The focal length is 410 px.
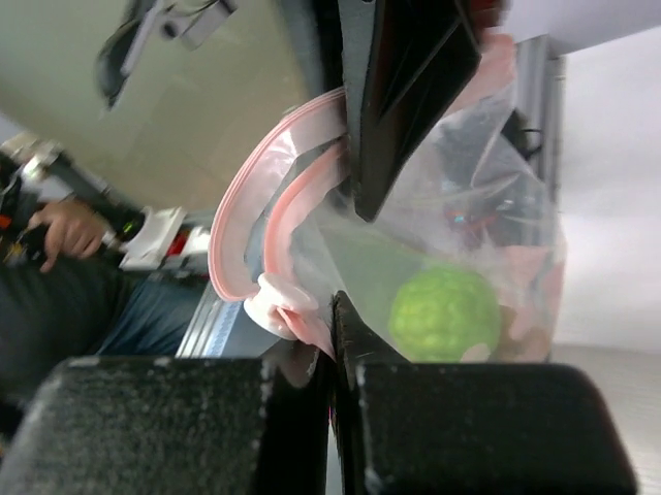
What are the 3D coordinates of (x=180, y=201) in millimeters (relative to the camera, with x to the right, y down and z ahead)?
(-741, -229, 1925)

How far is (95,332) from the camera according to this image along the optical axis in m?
0.90

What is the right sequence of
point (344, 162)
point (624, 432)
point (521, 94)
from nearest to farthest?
point (344, 162) < point (624, 432) < point (521, 94)

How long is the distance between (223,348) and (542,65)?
0.69 m

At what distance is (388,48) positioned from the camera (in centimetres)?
13.2

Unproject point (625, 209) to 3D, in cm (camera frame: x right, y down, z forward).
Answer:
(33.2, -4.2, 42.5)

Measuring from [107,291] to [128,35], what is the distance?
702mm

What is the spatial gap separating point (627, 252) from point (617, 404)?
161mm

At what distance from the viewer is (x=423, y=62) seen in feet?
0.49

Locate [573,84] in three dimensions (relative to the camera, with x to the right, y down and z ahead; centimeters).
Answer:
(35.1, -23.6, 54.6)

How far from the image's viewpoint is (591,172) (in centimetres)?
46.6

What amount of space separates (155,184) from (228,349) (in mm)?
1532

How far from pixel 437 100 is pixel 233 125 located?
136.9 centimetres

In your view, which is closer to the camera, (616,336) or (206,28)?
(616,336)

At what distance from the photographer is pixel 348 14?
12.6 cm

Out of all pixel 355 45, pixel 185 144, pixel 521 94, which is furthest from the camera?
pixel 185 144

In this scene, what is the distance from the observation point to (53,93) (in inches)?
62.79

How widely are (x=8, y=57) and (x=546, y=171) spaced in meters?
1.93

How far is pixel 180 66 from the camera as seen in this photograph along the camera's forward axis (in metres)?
1.27

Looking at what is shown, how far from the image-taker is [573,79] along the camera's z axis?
549 millimetres

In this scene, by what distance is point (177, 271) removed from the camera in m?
0.83

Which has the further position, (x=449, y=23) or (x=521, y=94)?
(x=521, y=94)

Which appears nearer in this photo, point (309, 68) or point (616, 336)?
point (309, 68)
